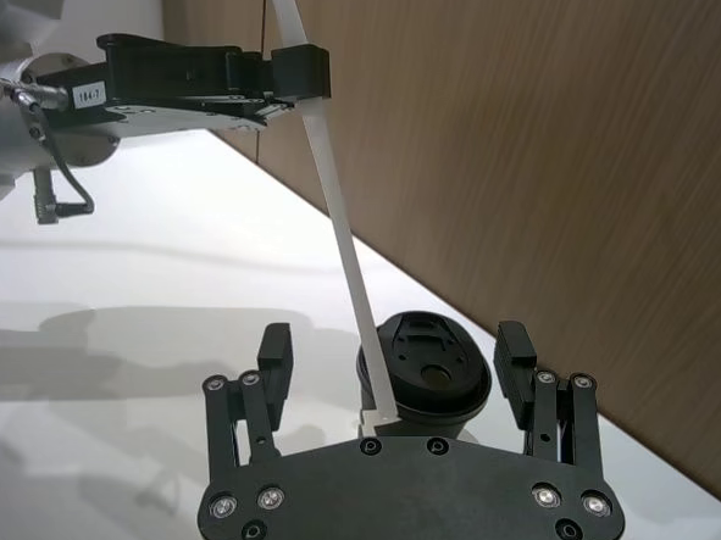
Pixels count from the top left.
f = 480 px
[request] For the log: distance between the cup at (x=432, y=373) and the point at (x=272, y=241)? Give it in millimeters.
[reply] Close to 350 millimeters.
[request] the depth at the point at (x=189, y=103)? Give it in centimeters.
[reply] Around 20 centimeters.
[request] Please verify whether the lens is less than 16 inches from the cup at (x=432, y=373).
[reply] Yes.
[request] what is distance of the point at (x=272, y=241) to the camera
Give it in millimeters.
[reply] Its depth is about 596 millimeters.
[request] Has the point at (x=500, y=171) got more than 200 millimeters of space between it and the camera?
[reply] Yes.
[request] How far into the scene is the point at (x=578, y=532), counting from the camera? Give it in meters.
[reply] Its depth is about 0.10 meters.
